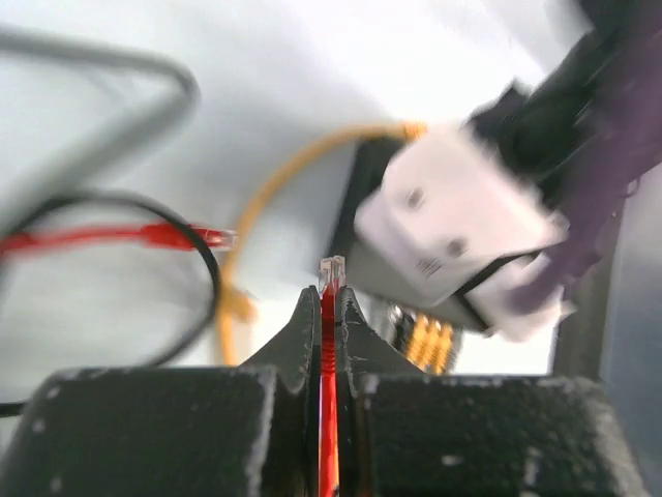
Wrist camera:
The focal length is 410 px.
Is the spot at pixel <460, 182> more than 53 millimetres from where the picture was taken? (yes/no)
yes
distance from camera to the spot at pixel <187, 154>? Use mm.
about 213 millimetres
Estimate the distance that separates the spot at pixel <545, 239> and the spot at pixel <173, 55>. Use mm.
about 198 millimetres
